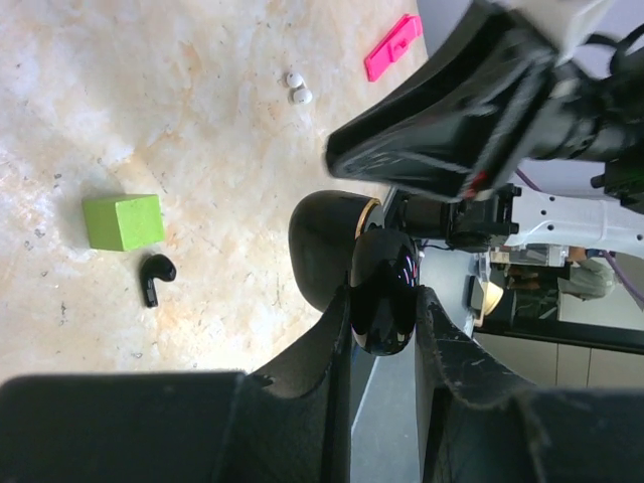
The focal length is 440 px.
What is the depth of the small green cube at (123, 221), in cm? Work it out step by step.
Physical size ≈ 2.7 cm
Endpoints: (120, 195), (127, 250)
Size in pixels = sqrt((127 - 120)^2 + (250 - 195)^2) = 55 px
Distance from the camera = focal length * physical size / size in pixels = 440 * 2.7 / 55 = 21.6 cm
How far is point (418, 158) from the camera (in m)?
0.252
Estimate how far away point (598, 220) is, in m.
0.507
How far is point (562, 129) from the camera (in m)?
0.261
